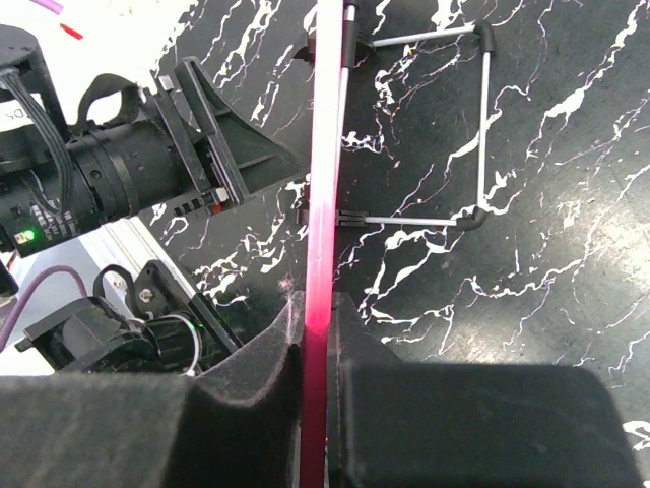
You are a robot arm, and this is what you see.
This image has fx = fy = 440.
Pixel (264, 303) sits 0.43 m from the camera.
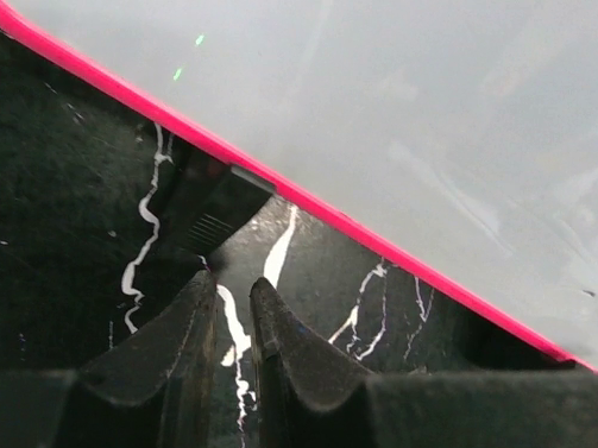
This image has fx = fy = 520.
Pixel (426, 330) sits 0.21 m from the camera.
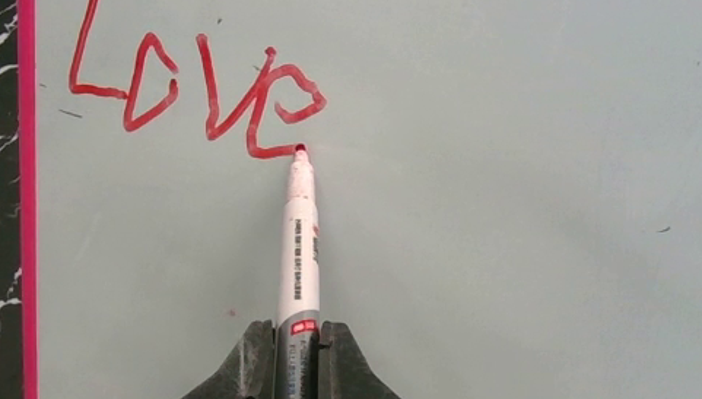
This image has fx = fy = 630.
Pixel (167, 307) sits 0.24 m from the camera.
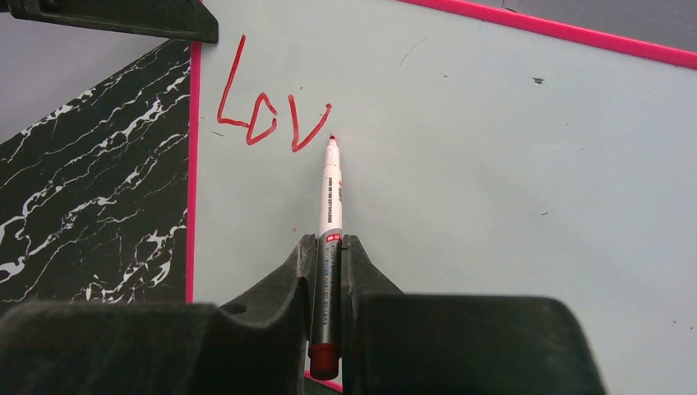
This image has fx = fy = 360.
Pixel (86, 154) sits 0.42 m from the camera.
